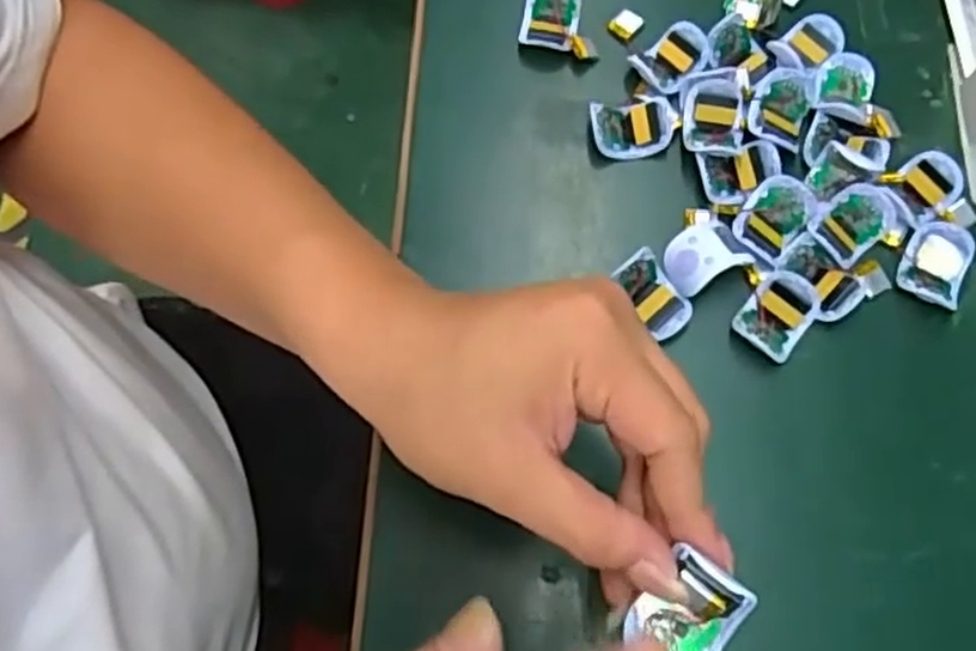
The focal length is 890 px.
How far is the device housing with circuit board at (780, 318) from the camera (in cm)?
43.8
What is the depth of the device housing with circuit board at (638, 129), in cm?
47.5
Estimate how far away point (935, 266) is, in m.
0.444
